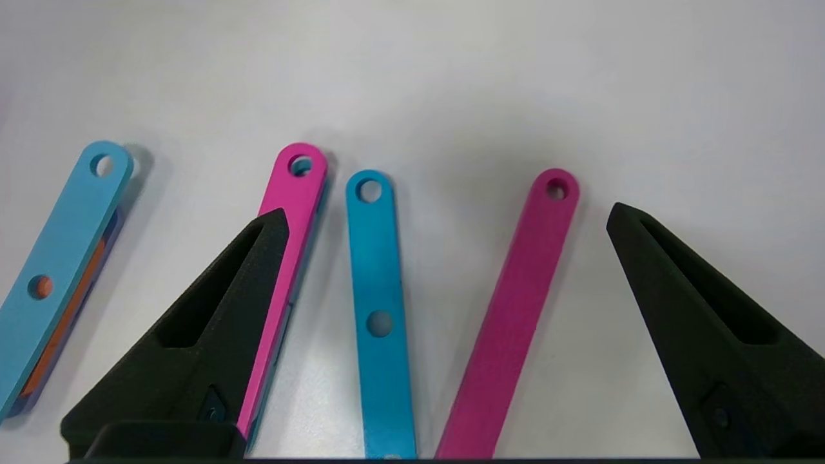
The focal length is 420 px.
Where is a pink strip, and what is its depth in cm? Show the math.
Position in the image: (516, 310)
Edge pixels: (487, 309), (536, 326)
Apparent span = sqrt((536 - 487)**2 + (326 - 309)**2) = 52 px
Actual span ~ 1.9 cm
Distance from the camera = focal length * actual span / apparent span = 420 * 1.9 / 52 = 15.3 cm
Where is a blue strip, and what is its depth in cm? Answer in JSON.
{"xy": [376, 310], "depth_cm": 15.5}
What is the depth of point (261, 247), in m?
0.11
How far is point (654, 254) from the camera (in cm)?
10.2
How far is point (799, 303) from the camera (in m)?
0.16
